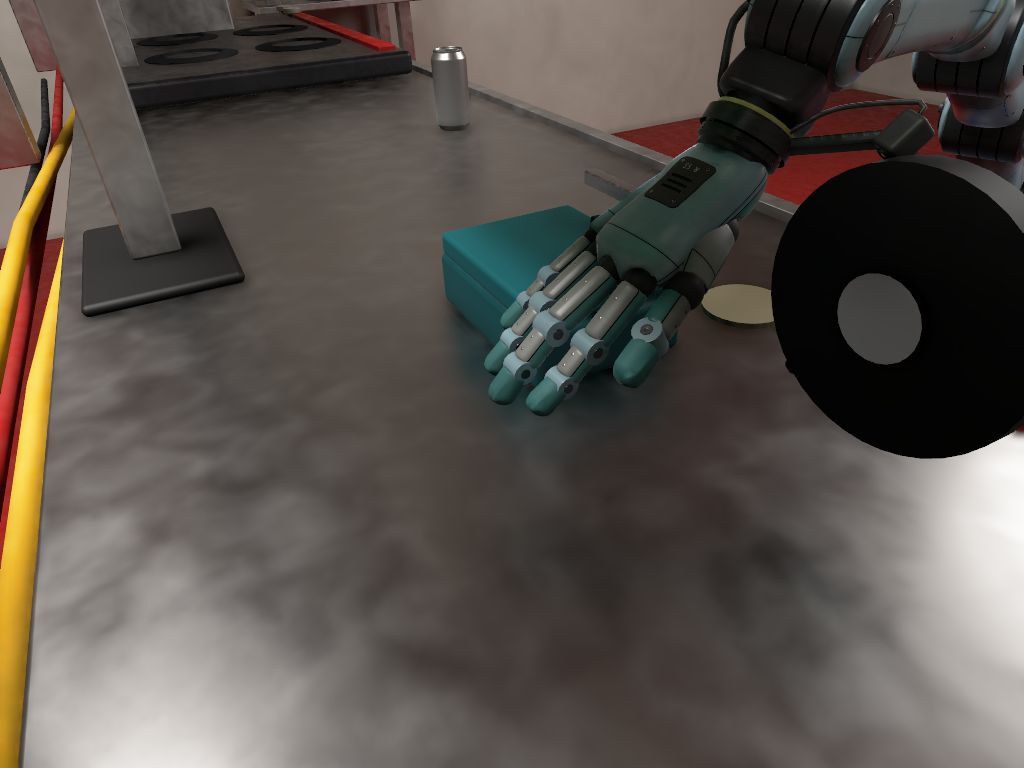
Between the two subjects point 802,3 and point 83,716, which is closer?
point 83,716

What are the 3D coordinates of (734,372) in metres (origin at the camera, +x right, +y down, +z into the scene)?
(0.206, -0.011, 0.633)

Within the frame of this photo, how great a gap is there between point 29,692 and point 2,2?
3700mm

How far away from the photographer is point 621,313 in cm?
44.0

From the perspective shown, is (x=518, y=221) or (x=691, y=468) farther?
(x=518, y=221)

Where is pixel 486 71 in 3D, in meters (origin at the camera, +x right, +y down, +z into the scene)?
(-0.153, -1.873, 4.090)

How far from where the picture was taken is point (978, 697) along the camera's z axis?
1.206ft

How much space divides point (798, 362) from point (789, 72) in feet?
0.629

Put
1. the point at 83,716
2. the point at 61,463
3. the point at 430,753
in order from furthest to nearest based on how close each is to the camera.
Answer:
the point at 61,463 → the point at 83,716 → the point at 430,753

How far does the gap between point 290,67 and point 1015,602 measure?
184.7 cm

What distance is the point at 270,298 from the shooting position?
31.48 inches

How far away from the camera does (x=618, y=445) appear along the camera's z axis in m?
0.553

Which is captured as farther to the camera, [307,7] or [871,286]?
[307,7]

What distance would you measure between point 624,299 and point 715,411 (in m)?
0.195

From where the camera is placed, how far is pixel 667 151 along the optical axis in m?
4.305

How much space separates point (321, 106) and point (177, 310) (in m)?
1.042

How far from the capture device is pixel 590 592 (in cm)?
43.5

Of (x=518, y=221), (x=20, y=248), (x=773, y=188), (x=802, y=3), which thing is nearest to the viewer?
(x=802, y=3)

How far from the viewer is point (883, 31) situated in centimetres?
42.8

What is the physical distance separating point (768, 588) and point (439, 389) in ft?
1.075

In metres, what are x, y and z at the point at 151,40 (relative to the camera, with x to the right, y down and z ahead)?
(-1.178, -1.123, 2.231)

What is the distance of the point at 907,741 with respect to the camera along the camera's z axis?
350 millimetres

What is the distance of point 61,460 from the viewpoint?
0.567 m
